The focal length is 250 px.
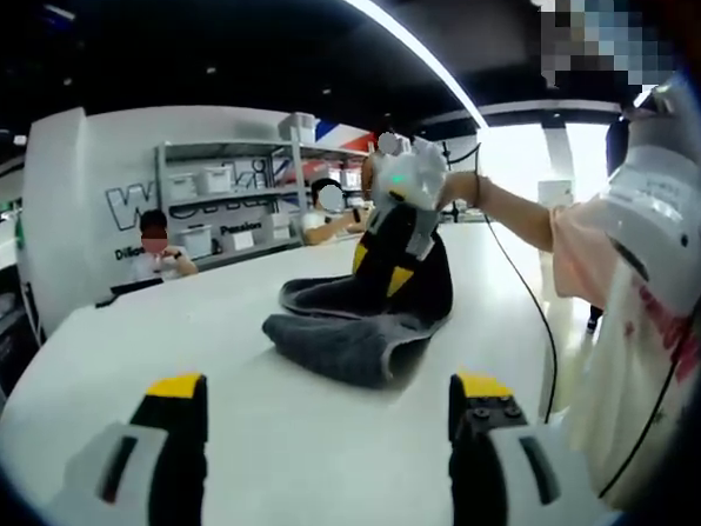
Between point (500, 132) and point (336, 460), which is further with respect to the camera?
point (500, 132)

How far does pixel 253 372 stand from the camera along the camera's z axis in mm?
260

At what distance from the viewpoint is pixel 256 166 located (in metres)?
3.266

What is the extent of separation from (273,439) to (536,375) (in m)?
0.252

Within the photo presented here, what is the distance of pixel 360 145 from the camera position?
4.948m

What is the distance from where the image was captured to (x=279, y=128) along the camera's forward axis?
3.205m

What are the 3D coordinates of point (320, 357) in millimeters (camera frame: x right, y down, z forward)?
(-33, 104, 260)

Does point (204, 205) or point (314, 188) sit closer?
point (314, 188)

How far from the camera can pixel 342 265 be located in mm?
789

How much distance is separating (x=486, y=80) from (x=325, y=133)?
3.329 m

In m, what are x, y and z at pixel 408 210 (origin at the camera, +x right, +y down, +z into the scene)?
(0.082, -0.074, 0.335)

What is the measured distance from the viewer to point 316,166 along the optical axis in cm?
411.3

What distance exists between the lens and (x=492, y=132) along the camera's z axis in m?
4.579

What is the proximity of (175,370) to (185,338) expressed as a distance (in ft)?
0.370

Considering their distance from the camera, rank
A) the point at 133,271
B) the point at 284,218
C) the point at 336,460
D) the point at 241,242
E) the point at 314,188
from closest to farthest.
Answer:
the point at 336,460 → the point at 133,271 → the point at 314,188 → the point at 241,242 → the point at 284,218

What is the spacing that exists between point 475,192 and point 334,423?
36.4 centimetres

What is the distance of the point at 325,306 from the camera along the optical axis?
404 mm

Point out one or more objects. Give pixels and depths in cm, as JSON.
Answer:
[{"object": "bare white desk", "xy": [205, 335], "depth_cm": 36.2}, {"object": "dark grey towel", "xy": [334, 341], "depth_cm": 26.6}]
